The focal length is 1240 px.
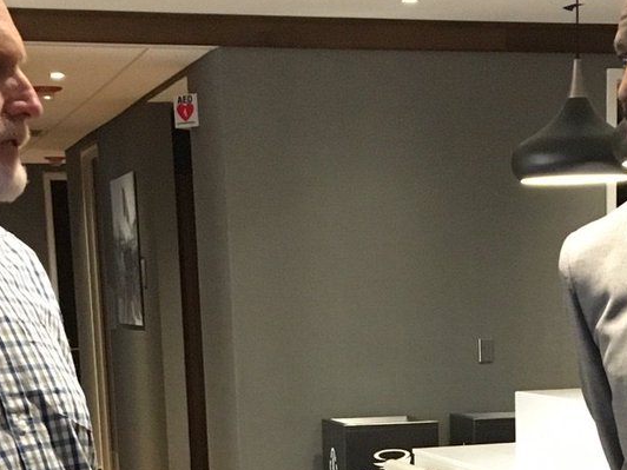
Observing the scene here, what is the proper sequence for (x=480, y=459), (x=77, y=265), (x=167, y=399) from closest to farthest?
(x=480, y=459) < (x=167, y=399) < (x=77, y=265)

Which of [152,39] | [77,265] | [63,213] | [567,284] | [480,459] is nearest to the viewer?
[567,284]

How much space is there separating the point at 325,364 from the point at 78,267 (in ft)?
13.5

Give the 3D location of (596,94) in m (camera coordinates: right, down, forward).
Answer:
(1.47, -0.72, 6.43)

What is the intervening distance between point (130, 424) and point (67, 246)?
369 centimetres

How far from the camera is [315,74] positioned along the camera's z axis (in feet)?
20.0

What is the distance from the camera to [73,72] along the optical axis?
665cm

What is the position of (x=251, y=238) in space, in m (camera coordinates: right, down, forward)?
(-0.30, 0.02, 5.99)

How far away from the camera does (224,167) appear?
235 inches

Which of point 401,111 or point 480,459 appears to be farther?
point 401,111

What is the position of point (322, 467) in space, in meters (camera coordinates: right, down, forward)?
(0.04, 1.14, 6.04)

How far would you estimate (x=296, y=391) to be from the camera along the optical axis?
6040mm

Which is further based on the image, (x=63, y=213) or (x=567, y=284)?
(x=63, y=213)

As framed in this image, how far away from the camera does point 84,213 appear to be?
9.51 m

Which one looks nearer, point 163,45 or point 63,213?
point 163,45

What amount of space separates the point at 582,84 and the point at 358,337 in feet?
7.03

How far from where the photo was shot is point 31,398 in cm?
144

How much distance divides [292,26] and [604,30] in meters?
1.65

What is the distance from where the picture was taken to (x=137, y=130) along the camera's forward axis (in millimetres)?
7766

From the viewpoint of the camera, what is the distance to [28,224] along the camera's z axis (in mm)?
11749

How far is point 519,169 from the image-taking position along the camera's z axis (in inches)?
171

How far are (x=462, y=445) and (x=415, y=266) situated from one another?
0.97 meters

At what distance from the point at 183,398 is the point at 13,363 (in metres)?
5.92
